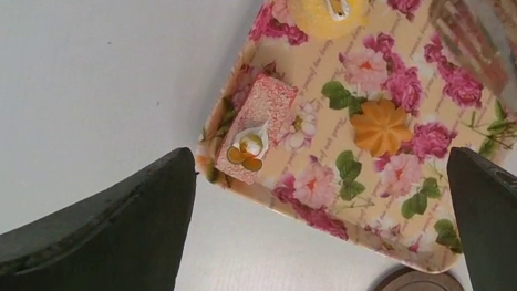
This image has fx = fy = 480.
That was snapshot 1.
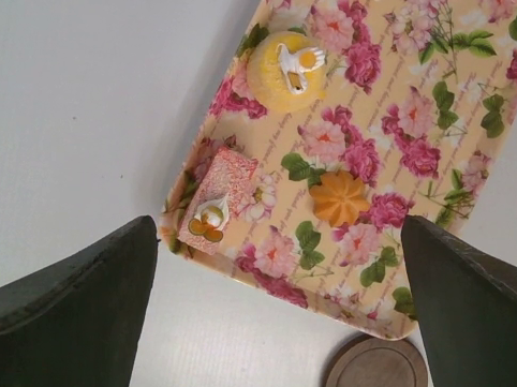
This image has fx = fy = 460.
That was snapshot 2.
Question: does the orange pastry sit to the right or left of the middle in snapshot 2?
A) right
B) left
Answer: A)

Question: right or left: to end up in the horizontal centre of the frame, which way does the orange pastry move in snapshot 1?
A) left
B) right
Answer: A)

